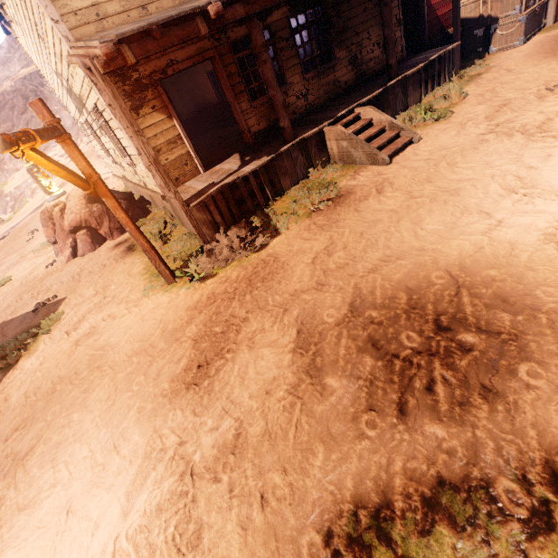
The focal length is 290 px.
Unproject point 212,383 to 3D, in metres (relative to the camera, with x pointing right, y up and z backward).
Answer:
(-0.83, -1.28, -3.58)

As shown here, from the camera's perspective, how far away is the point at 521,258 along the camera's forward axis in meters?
3.30

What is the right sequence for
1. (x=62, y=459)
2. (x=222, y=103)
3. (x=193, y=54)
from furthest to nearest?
(x=222, y=103) → (x=193, y=54) → (x=62, y=459)

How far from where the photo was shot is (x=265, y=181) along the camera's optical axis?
22.4ft

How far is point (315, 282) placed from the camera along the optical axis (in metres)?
4.29

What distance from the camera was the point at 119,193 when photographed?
34.7 ft

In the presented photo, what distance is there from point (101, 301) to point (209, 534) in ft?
18.0

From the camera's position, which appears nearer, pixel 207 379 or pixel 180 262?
pixel 207 379

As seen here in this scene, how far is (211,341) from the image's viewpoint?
13.6 feet

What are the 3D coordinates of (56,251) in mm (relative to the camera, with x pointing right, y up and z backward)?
(-8006, 979, -10444)

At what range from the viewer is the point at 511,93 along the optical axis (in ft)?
22.8

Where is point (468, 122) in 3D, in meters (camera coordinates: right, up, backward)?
(4.35, 3.60, -6.61)

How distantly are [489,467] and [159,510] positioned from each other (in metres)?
2.78

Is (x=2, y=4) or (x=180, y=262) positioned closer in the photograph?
(x=180, y=262)

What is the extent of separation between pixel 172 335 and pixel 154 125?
5202 millimetres

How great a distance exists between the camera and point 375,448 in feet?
7.95

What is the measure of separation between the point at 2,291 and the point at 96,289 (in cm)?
552

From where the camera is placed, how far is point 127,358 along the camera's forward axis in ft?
14.9

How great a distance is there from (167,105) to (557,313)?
791 centimetres

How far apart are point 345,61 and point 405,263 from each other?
27.9 feet

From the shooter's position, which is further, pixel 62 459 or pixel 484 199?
pixel 484 199

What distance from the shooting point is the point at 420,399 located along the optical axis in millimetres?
2583

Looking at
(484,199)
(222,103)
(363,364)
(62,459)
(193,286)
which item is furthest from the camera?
(222,103)
